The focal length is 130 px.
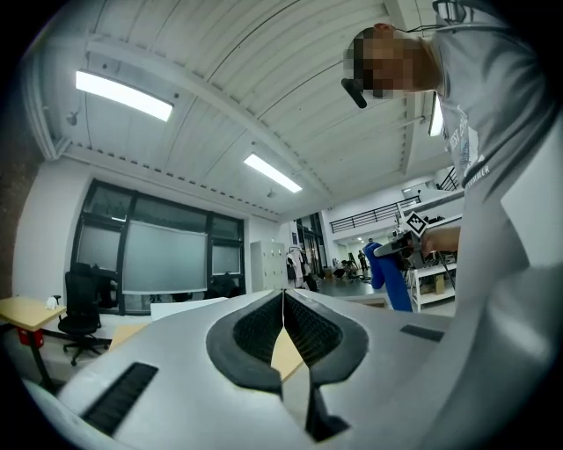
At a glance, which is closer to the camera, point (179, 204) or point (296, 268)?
point (179, 204)

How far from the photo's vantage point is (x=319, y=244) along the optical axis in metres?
7.084

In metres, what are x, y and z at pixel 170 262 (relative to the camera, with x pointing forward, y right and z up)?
(2.070, -2.165, -0.726)

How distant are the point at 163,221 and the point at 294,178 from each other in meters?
2.869

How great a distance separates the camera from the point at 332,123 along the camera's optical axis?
59.27 inches

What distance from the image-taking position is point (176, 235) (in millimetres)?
2300

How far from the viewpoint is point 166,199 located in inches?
87.74

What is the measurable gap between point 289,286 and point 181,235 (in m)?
3.100

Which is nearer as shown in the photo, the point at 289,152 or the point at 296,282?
the point at 289,152

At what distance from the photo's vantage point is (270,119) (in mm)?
1429

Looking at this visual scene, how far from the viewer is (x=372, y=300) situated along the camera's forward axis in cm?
238.3

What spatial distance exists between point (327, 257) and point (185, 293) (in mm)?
6586

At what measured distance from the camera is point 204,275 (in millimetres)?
2535

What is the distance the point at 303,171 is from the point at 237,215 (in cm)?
214.2

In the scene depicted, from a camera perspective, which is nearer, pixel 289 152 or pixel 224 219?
pixel 289 152

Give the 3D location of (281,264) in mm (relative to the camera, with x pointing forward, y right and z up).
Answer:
(3411, -18, -1059)

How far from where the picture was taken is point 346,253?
743.4 centimetres

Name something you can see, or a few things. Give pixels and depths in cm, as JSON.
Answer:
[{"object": "microwave", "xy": [181, 308], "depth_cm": 49.8}]
